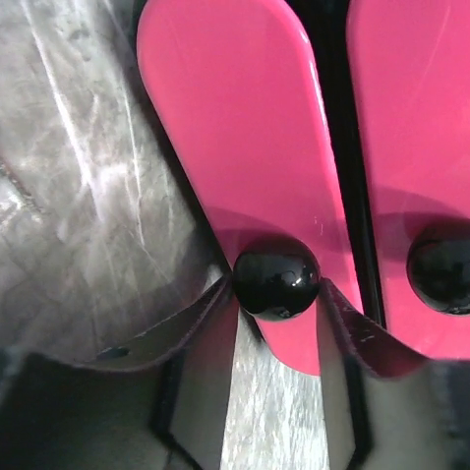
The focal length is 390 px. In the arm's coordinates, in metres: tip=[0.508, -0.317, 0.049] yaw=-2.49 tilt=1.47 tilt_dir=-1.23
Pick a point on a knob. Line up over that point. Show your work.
Knob: at (276, 269)
Going straight down, the gripper lands at: (278, 284)
Gap right in the image ≈ -0.025 m
Gap up in the image ≈ -0.003 m
Image right, in the arm's axes = (cos(yaw), sin(yaw)) = (cos(-2.49), sin(-2.49)) = (-0.795, -0.606)
Image up, in the arm's axes = (-sin(yaw), cos(yaw)) = (0.606, -0.795)
Move = gap right * image right + gap up * image up = -0.025 * (-0.795, -0.606) + (-0.003) * (0.606, -0.795) = (0.018, 0.018) m
Target = tip + move = (0.508, -0.317) + (0.018, 0.018) = (0.526, -0.299) m
Length of the move = sqrt(0.018^2 + 0.018^2) = 0.025 m
Lined up to begin with (within 0.02 m)? 0.025 >= 0.02, so no
